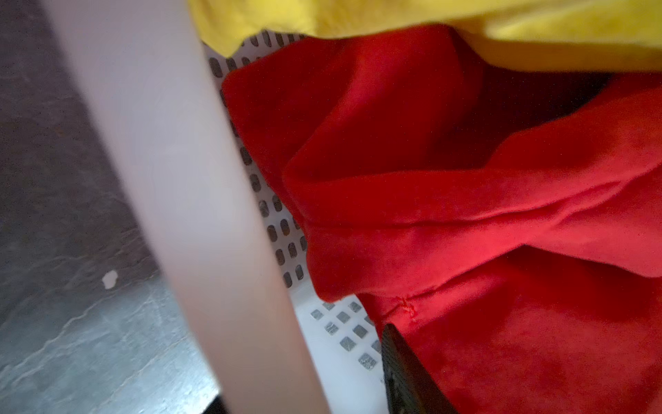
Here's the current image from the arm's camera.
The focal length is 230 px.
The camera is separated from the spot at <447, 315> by 5 inches.
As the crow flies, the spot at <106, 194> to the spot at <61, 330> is 2 inches.
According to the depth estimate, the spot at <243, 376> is 3 inches from the camera.
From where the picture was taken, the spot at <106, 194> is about 4 inches away.
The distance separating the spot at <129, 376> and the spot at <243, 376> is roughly 3 inches.
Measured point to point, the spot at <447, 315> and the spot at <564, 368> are 2 inches apart.
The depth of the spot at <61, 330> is 4 inches.
